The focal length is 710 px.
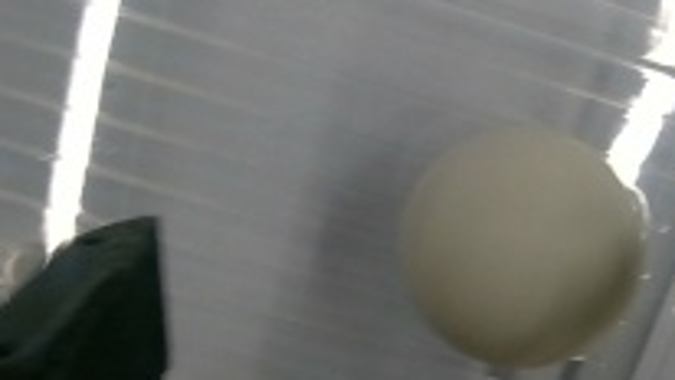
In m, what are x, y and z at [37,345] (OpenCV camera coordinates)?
(-0.028, 0.015, 0.067)

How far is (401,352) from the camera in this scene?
0.509ft

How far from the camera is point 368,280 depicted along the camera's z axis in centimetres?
15.2

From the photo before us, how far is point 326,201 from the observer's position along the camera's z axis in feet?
0.487

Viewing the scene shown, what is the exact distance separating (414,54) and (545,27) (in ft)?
0.086

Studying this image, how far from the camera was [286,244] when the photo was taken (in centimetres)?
15.1

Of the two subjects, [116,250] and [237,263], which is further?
[237,263]

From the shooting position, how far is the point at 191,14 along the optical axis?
0.465ft

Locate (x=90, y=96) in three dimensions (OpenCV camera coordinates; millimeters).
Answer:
(-50, -19, 146)

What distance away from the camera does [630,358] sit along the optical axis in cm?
15.3

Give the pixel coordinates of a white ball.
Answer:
(522,247)

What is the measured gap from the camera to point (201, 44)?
0.143 m

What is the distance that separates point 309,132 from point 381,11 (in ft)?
0.091

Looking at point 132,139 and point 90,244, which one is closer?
point 90,244

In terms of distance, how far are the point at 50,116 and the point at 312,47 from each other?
2.18 inches

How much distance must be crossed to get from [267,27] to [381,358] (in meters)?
0.074

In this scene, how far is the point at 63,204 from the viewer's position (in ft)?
0.498
